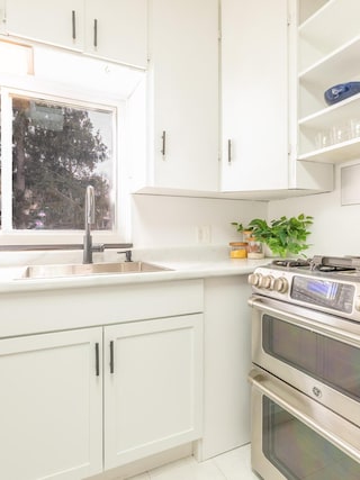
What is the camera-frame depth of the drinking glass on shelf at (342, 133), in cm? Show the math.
Edges: (330, 134), (350, 134)
True size across the view ~ 10.6 cm
Apparent size = 350 - 330 = 20 px
Focal length ~ 320 px
Depth = focal length * true size / apparent size = 320 * 10.6 / 20 = 169.6 cm
